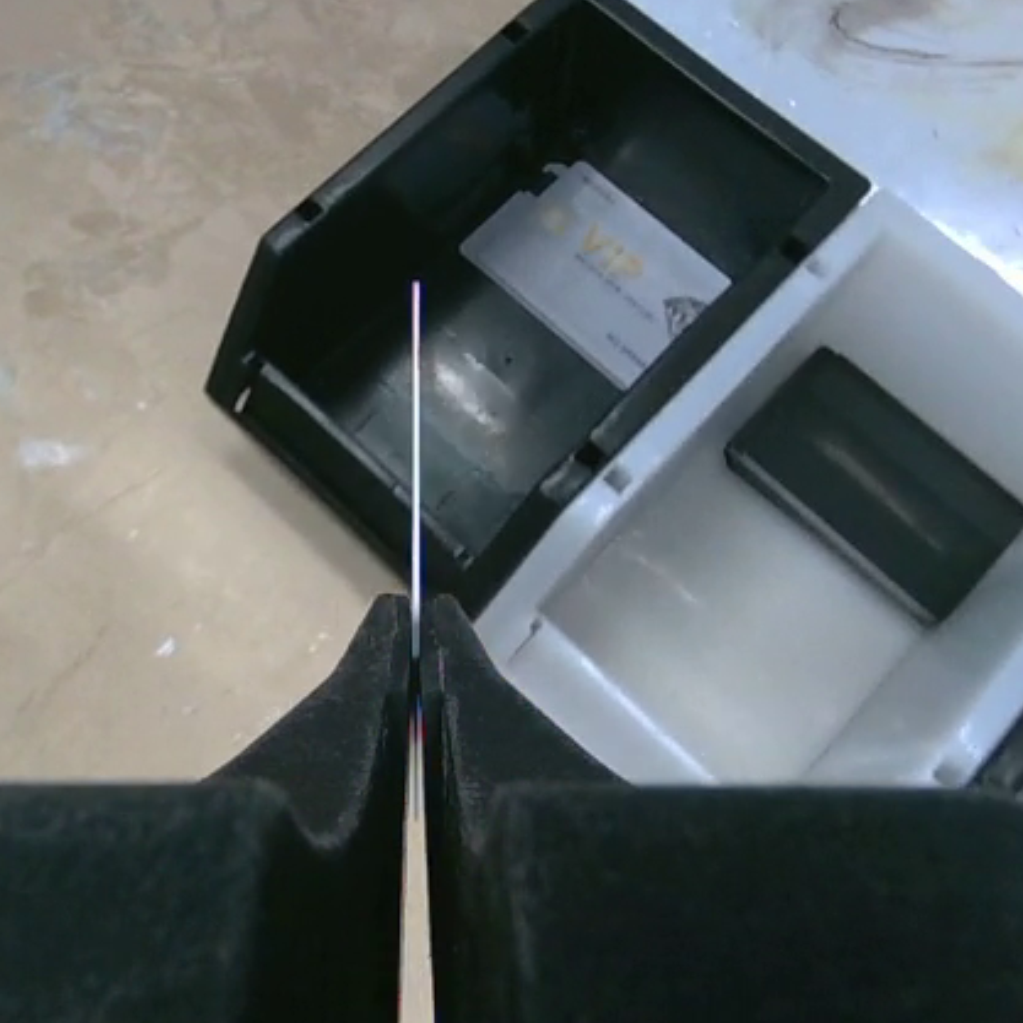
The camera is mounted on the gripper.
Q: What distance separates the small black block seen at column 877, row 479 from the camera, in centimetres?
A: 32.5
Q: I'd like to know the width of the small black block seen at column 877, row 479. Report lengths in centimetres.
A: 5.4
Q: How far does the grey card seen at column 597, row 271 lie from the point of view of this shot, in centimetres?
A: 35.9
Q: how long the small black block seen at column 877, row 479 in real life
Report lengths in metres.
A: 0.089
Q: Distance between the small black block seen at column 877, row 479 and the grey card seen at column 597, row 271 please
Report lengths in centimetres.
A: 12.4
